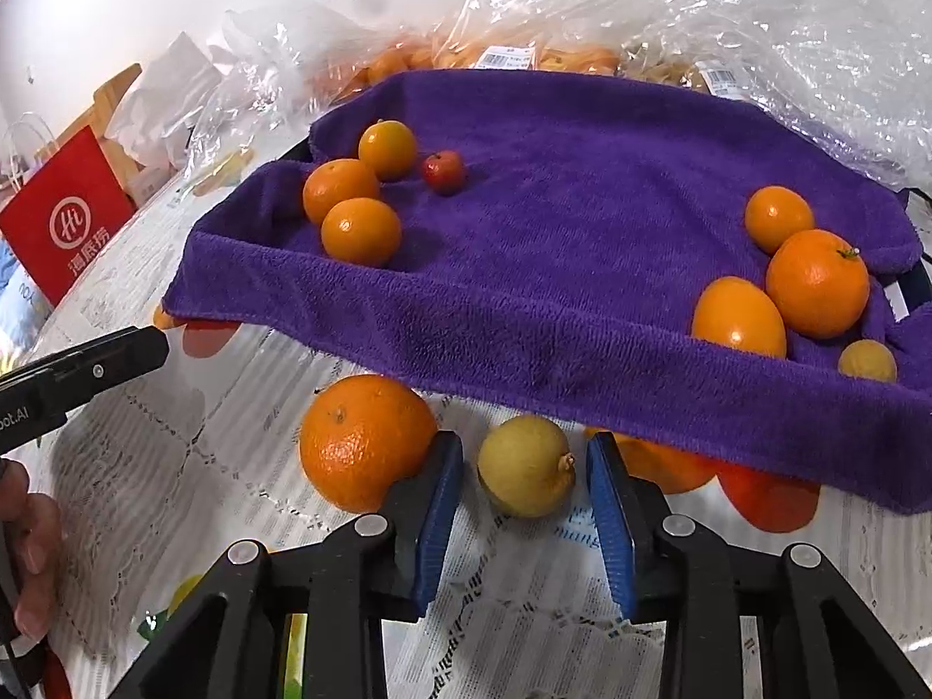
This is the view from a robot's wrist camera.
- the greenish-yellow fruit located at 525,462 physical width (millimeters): 25
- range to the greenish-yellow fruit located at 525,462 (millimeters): 106
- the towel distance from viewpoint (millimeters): 115
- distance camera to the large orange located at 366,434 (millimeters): 103
